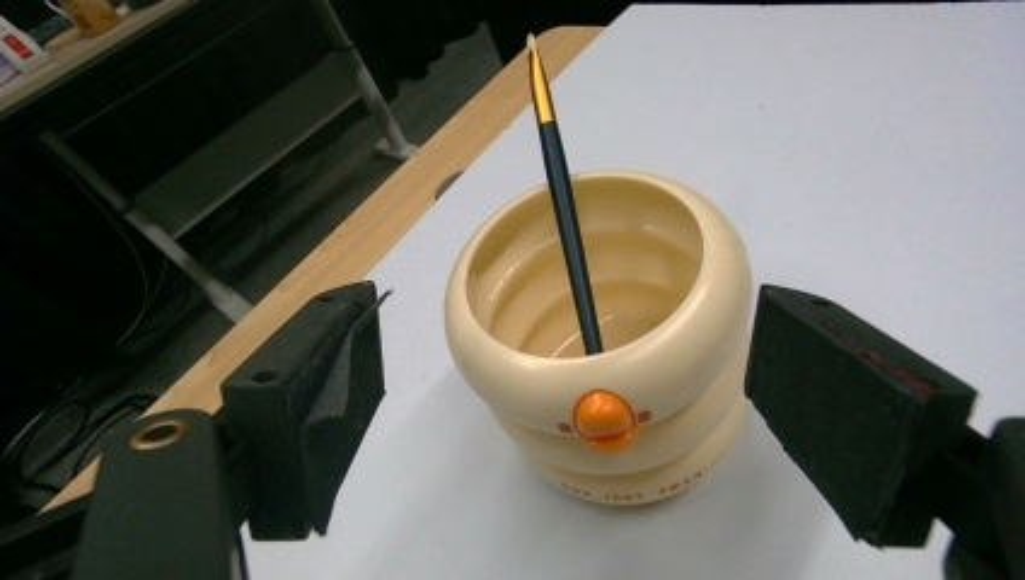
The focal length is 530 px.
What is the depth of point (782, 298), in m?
0.090
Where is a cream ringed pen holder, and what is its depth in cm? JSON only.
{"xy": [620, 419], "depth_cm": 14.3}
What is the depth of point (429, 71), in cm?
226.6
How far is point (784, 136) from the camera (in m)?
0.315
